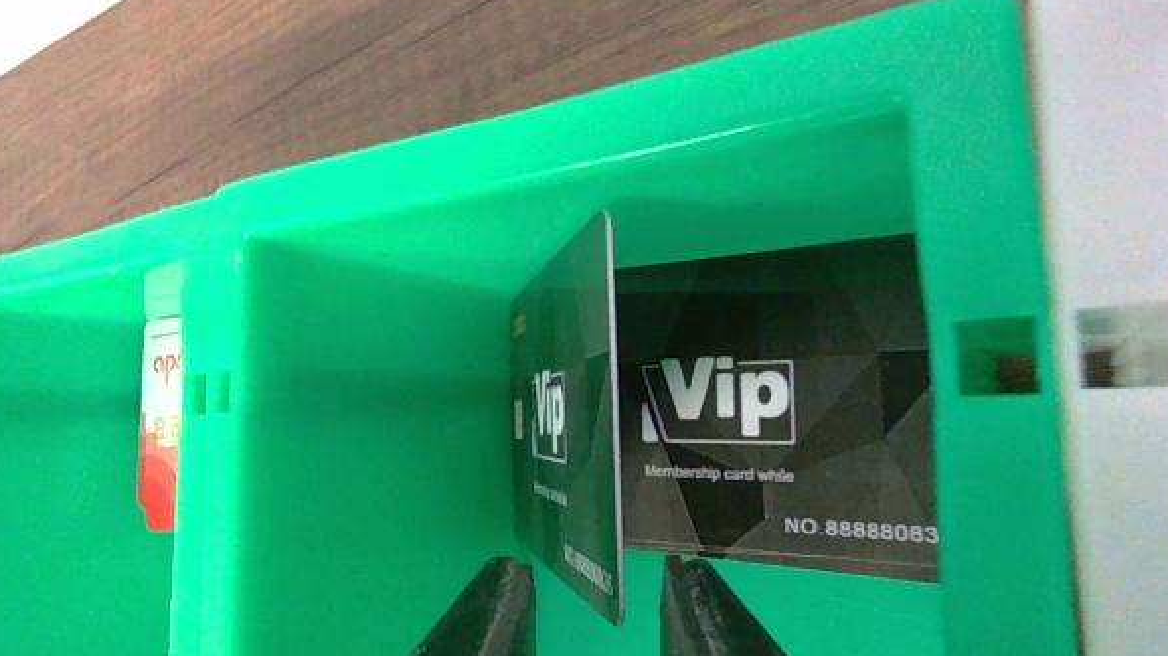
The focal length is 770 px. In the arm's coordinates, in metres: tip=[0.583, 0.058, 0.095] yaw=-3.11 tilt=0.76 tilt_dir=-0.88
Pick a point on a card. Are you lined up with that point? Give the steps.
Card: at (556, 364)
Going straight down, the gripper lands at: (752, 548)
Offset right in the picture ≈ -0.020 m
Offset up in the picture ≈ 0.033 m
Picture right, in the arm's axes = (cos(yaw), sin(yaw)) = (cos(-3.11), sin(-3.11)) = (-1.000, -0.032)
Picture up, in the arm's axes = (-sin(yaw), cos(yaw)) = (0.032, -1.000)
Move = offset right × picture right + offset up × picture up = -0.020 × (-1.000, -0.032) + 0.033 × (0.032, -1.000) = (0.021, -0.032) m
New position = tip + move = (0.583, 0.058) + (0.021, -0.032) = (0.604, 0.026) m
Length of the move = √(0.021² + (-0.032)²) = 0.038 m
Lined up (within 0.02 m)? 0.038 ≥ 0.02, so no
